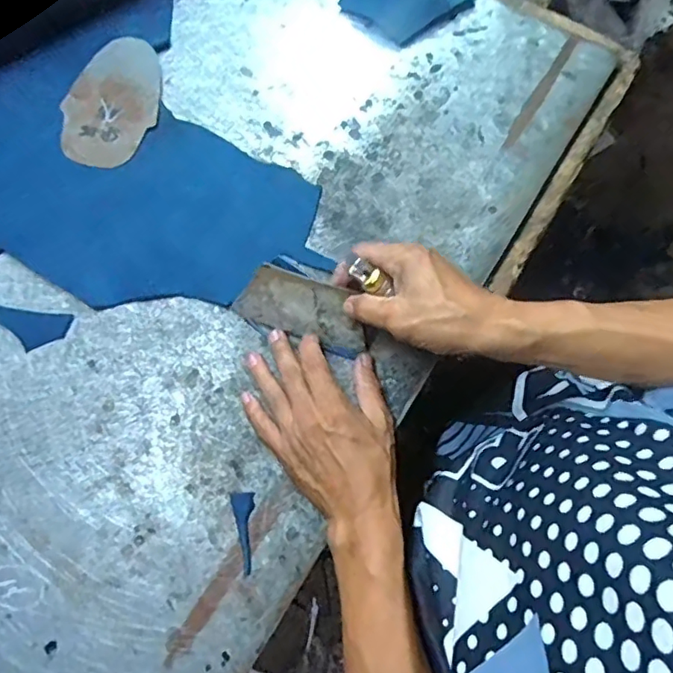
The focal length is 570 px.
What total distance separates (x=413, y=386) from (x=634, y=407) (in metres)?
0.183

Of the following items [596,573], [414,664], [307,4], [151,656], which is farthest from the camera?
[307,4]

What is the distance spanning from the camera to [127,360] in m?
0.487

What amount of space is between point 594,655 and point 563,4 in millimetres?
984

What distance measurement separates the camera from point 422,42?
561mm

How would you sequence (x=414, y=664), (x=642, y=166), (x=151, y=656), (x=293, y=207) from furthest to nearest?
(x=642, y=166) → (x=293, y=207) → (x=151, y=656) → (x=414, y=664)

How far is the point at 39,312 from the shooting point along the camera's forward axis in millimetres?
491

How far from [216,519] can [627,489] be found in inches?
12.16

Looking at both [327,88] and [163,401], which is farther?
[327,88]

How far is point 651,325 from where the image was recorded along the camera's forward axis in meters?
0.348

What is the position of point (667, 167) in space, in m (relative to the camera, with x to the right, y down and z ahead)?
(0.924, -0.472, 1.581)

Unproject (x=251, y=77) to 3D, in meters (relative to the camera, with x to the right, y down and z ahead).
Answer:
(-0.084, -0.255, 0.557)

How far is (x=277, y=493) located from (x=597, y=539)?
0.876 feet

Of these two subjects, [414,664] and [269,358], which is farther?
[269,358]

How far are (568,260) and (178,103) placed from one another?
50.38 inches

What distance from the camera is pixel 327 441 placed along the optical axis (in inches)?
16.75

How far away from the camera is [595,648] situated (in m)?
0.241

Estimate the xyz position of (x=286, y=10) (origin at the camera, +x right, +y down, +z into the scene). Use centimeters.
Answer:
(-5.0, -33.2, 57.6)

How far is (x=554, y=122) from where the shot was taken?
52.7cm

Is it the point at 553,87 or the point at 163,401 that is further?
the point at 553,87

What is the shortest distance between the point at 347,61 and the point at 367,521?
1.431ft

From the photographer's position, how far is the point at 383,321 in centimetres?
40.9

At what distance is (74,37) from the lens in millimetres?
598
